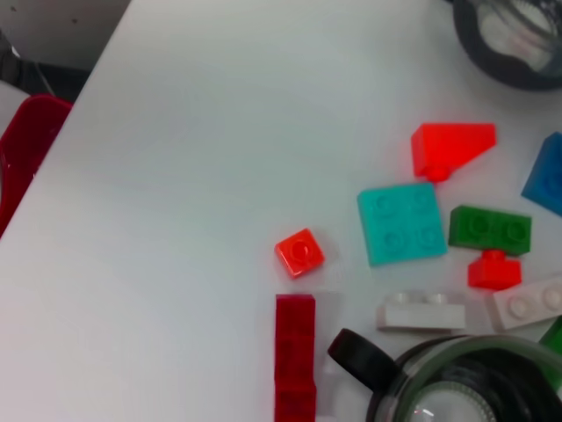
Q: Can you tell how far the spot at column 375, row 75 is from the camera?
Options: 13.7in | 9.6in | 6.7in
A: 9.6in
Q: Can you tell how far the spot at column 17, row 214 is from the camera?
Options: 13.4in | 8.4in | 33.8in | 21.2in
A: 8.4in
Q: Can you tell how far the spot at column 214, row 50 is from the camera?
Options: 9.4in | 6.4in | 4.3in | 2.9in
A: 9.4in
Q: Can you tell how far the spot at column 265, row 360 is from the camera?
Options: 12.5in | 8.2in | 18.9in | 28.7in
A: 8.2in
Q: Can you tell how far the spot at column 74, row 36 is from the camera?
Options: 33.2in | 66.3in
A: 33.2in
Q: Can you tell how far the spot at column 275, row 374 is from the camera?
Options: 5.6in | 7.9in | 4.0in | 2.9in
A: 7.9in
